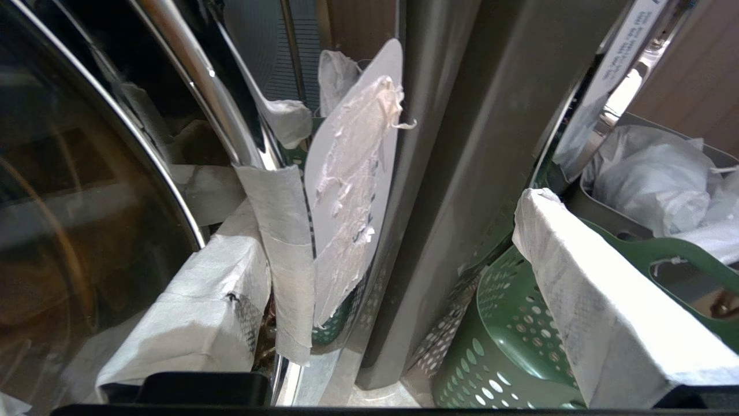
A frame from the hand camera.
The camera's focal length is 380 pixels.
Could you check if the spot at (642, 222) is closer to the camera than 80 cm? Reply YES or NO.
YES
